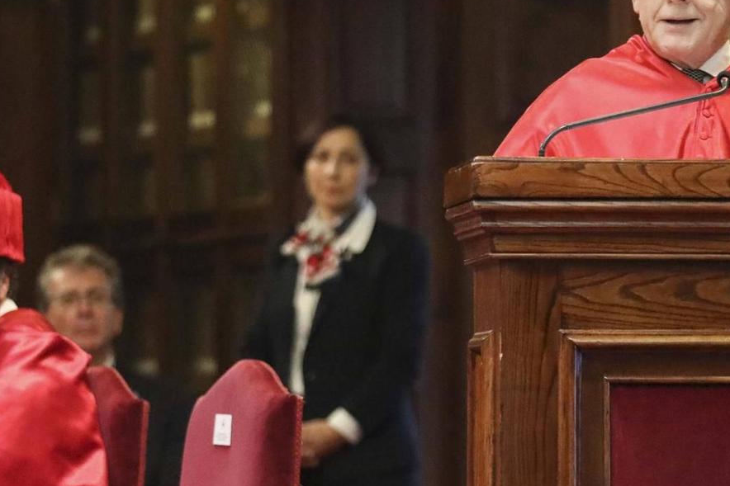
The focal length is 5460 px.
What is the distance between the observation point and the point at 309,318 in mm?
15302

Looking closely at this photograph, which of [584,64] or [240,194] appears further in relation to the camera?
[240,194]

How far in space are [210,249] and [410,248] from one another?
4.49 m

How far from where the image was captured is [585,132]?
302 inches

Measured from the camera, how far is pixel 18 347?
10670 mm

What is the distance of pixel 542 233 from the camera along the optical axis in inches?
253

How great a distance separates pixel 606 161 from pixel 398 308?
27.9 ft

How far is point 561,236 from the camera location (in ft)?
21.1

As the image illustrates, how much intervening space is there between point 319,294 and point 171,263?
15.1 feet

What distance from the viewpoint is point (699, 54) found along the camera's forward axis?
7.81 metres

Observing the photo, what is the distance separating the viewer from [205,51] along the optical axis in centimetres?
1962

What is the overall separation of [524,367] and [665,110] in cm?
142

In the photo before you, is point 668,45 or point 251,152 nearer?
point 668,45

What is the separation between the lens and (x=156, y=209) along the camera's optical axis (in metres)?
19.9

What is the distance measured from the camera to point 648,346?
647cm

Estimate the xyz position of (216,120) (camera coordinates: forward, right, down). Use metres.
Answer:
(19.28, -0.52, -0.43)

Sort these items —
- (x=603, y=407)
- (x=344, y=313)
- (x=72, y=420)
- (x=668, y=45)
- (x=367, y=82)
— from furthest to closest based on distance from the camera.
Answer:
(x=367, y=82), (x=344, y=313), (x=72, y=420), (x=668, y=45), (x=603, y=407)

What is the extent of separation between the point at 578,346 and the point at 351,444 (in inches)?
331

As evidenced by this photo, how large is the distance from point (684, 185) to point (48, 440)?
4.08 metres

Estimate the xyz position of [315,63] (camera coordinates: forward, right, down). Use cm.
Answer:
(1832, -16, -60)

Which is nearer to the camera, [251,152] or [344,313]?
[344,313]

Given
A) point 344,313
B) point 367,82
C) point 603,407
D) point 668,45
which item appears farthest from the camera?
point 367,82

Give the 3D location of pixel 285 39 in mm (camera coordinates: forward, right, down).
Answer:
(18399, -268, -687)
